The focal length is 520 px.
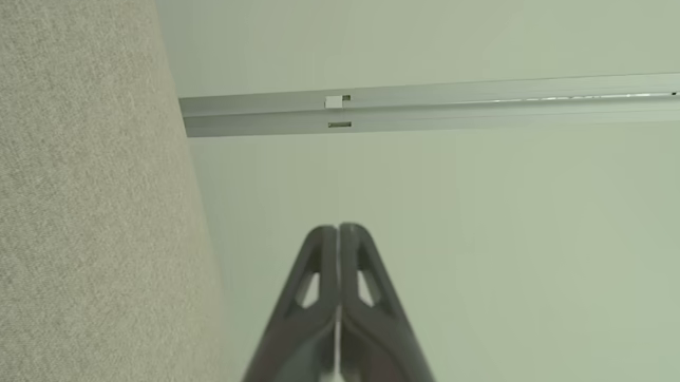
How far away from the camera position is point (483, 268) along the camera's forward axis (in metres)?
0.910

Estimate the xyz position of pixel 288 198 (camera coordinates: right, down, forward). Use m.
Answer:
(-0.084, 0.013, 0.852)

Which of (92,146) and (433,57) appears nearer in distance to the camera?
(92,146)

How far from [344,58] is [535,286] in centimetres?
53.2

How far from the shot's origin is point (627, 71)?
0.728 m

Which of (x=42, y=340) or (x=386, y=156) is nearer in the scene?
(x=42, y=340)

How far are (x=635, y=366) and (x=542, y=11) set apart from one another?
2.434ft

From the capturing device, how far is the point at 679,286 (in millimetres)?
915

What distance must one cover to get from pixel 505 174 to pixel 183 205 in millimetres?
567

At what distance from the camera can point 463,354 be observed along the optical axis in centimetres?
101.2

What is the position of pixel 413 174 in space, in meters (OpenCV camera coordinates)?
(0.117, -0.026, 0.825)

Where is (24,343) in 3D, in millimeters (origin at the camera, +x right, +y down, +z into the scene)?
(-133, 64, 208)

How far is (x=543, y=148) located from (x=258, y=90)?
438 millimetres

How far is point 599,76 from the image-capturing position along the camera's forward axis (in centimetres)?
73.3

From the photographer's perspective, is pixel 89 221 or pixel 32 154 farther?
pixel 89 221

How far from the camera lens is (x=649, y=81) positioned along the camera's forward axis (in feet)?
2.415

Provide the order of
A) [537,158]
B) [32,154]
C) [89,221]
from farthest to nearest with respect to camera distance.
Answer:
[537,158], [89,221], [32,154]

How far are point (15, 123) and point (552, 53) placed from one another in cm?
68.3

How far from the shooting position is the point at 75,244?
24.8 centimetres

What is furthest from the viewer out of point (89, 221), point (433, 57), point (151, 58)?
point (433, 57)

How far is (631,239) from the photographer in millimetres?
871

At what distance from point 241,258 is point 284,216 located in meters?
0.121

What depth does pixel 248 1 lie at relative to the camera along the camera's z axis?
692 millimetres
